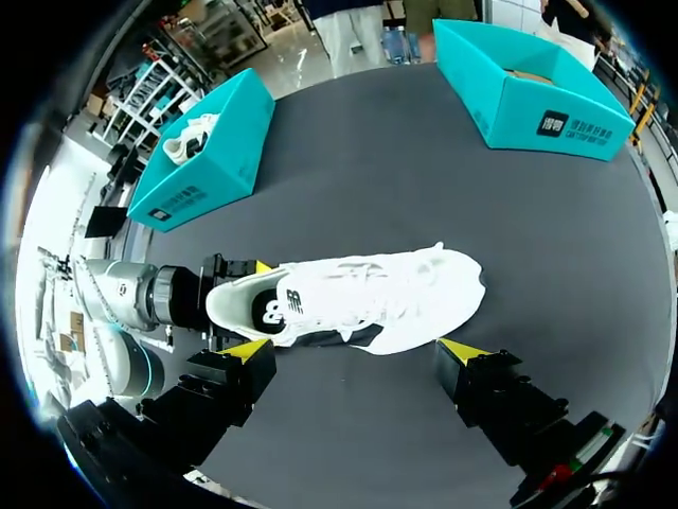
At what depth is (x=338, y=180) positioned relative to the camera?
1.069 feet

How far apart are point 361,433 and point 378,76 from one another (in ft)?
2.197

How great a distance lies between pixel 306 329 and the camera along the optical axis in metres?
0.183

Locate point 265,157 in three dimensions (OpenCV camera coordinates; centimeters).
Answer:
(-18.3, -21.0, 39.1)

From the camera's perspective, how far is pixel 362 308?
7.28 inches

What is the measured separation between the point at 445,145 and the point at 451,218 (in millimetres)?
130

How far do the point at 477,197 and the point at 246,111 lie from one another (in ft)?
1.470

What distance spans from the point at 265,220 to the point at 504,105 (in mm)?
402

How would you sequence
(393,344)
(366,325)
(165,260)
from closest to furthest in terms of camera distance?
(366,325) → (393,344) → (165,260)

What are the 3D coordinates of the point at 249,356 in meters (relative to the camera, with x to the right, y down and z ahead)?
(-0.047, 0.042, 0.083)

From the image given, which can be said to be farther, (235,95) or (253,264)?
(235,95)

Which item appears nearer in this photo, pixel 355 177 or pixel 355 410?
pixel 355 410

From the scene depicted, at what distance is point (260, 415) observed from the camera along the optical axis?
10.42 inches

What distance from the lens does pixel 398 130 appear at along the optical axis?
324 millimetres

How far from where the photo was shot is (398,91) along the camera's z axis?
1.156ft

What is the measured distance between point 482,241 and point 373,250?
0.143m

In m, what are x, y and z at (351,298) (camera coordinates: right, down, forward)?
(-0.004, 0.032, 0.186)

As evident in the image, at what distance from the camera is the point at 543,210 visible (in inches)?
9.15

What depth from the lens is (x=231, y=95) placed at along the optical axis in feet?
0.928

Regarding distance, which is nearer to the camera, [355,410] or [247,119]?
[355,410]

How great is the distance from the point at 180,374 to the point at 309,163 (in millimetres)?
517

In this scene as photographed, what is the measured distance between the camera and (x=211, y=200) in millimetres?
363

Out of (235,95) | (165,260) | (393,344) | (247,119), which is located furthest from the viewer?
(165,260)
